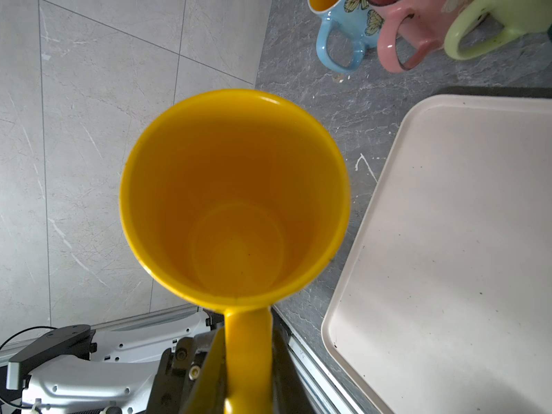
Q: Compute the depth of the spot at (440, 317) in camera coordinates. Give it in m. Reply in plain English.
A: The z-distance from the camera to the spot at (440, 317) is 0.299 meters.
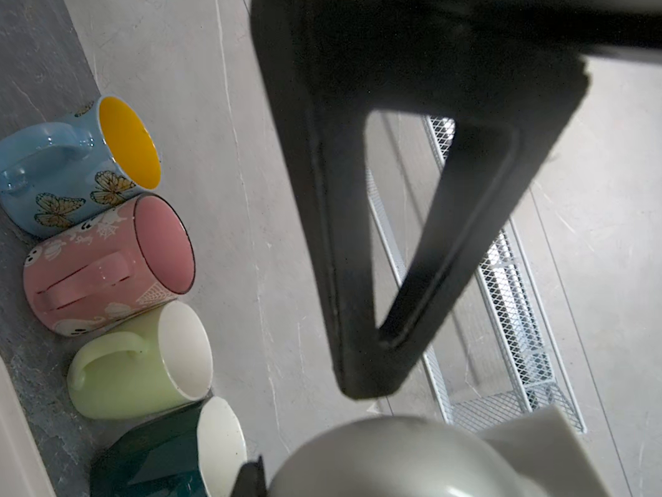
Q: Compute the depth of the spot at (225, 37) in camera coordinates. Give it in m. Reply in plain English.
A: The z-distance from the camera to the spot at (225, 37) is 0.553 meters.
